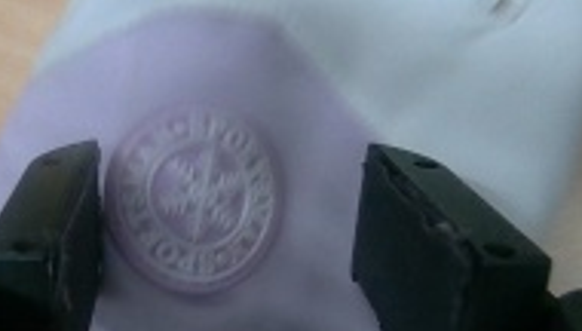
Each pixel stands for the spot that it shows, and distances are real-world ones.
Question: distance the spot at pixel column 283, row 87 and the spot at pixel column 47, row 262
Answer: 5.2 centimeters

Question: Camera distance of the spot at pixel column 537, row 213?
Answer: 10.8 centimeters

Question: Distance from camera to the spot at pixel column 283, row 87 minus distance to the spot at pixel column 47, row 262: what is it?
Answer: 4.1 centimeters

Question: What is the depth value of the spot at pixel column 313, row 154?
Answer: 10.6 centimeters

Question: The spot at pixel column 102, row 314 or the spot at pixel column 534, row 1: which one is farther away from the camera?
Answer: The spot at pixel column 534, row 1

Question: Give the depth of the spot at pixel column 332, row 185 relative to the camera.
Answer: 10.7 centimeters

